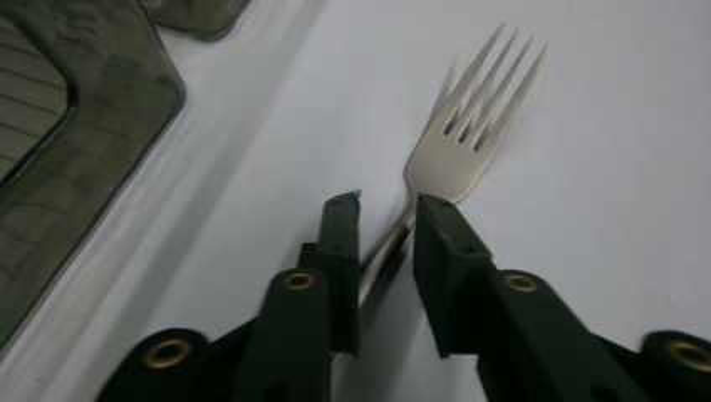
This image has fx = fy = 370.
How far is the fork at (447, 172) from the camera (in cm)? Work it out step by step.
Physical size ≈ 2.4 cm
Edges: (413, 151), (471, 187)
Size in the image = sqrt((471 - 413)^2 + (187 - 151)^2) = 68 px
Distance from the camera = focal length * physical size / size in the image = 370 * 2.4 / 68 = 13.1 cm
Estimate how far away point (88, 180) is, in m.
0.10
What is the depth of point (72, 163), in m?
0.10
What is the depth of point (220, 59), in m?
0.15
